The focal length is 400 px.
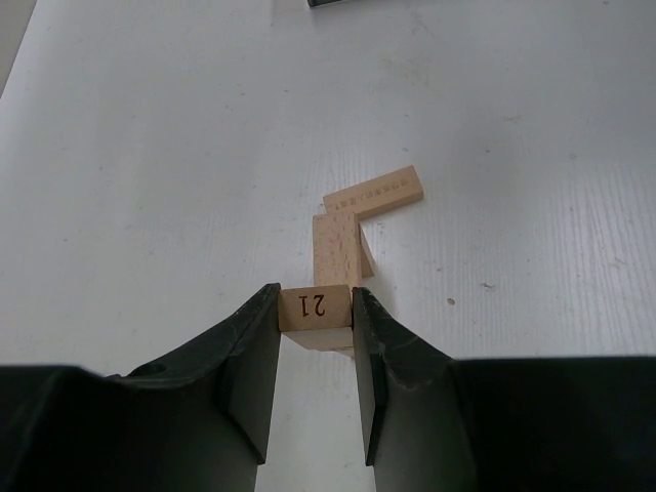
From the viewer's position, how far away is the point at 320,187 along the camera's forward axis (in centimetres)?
33.4

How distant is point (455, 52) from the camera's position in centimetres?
34.8

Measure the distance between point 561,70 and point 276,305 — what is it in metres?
0.326

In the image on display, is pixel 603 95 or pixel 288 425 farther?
pixel 603 95

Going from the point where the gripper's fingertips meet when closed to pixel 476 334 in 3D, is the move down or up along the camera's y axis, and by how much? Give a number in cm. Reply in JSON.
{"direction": "down", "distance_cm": 4.1}

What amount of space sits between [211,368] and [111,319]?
30.9cm

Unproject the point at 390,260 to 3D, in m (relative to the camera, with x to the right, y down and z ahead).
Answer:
(0.044, 0.007, 0.302)

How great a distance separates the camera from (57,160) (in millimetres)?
404

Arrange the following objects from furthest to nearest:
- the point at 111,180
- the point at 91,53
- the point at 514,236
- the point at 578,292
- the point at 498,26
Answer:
the point at 91,53, the point at 111,180, the point at 498,26, the point at 514,236, the point at 578,292

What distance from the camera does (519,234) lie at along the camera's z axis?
289 mm

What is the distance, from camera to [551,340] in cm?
26.3

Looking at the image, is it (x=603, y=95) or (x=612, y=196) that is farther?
(x=603, y=95)

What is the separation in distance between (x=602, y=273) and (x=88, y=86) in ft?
1.676

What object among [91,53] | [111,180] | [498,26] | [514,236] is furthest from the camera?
[91,53]

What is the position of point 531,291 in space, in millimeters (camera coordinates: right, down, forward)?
(138, 27, 275)

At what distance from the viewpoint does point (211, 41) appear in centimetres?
41.2

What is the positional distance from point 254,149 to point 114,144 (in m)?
0.152

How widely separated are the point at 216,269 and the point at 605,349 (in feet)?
0.932

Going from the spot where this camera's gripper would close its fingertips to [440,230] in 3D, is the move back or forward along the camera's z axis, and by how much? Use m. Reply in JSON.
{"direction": "forward", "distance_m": 0.152}

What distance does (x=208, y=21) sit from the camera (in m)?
0.423

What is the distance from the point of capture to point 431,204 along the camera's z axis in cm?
30.9

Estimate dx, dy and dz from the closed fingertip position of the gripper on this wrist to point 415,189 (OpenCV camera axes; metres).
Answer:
(0.070, -0.063, 0.153)

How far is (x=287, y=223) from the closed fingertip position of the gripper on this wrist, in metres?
0.186

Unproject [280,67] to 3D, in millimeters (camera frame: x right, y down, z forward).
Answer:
(-49, -177, 383)

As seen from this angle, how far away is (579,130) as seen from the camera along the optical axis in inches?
11.94

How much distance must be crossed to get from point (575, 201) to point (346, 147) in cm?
17.9

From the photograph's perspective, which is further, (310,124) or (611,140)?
(310,124)
